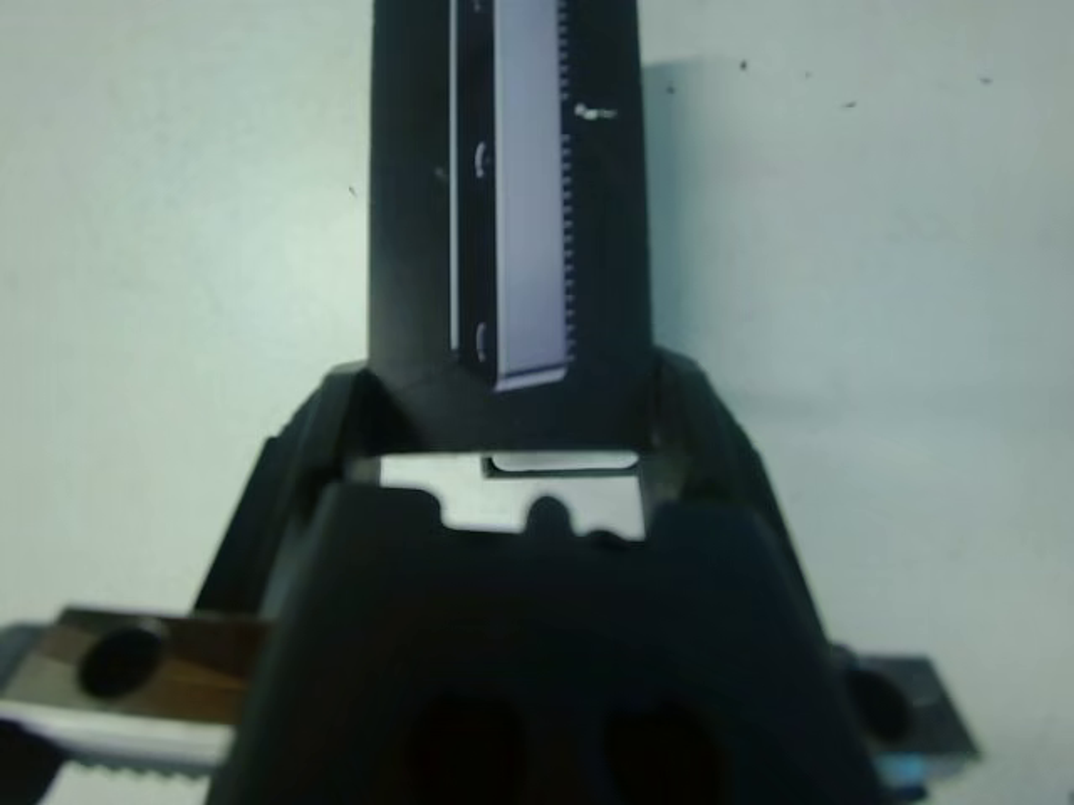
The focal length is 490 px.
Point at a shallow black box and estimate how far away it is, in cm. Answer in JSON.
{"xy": [512, 322], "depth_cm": 10.0}
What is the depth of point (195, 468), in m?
0.20
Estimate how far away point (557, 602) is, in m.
0.05
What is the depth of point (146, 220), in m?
0.19
